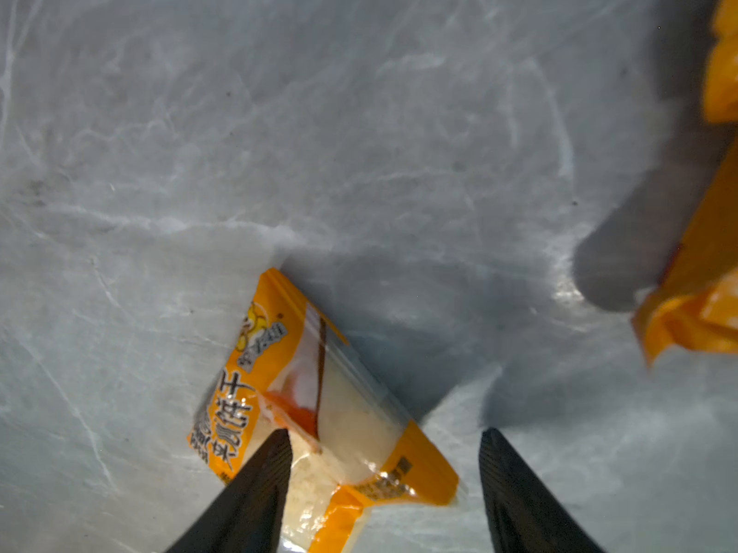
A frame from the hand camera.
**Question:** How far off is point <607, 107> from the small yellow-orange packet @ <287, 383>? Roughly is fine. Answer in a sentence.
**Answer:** The real-world distance between the small yellow-orange packet @ <287, 383> and point <607, 107> is approximately 10 cm.

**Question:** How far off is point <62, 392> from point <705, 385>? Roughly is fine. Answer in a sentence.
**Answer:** The real-world distance between point <705, 385> and point <62, 392> is approximately 26 cm.

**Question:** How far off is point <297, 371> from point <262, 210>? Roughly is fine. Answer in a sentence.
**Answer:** The real-world distance between point <262, 210> and point <297, 371> is approximately 5 cm.

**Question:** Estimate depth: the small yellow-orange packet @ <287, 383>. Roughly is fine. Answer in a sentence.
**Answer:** The camera's distance to the small yellow-orange packet @ <287, 383> comes out to 9 cm.

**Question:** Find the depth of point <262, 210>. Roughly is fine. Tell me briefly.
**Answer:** The distance from the camera to point <262, 210> is 10 cm.

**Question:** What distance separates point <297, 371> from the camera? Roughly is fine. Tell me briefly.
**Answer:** The picture puts point <297, 371> at a depth of 9 cm.

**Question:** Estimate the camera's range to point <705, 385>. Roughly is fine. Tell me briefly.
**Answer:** Point <705, 385> appears at a camera distance of 8 cm.

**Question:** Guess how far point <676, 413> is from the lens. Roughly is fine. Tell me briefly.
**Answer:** Measured from the camera, point <676, 413> is 8 cm away.

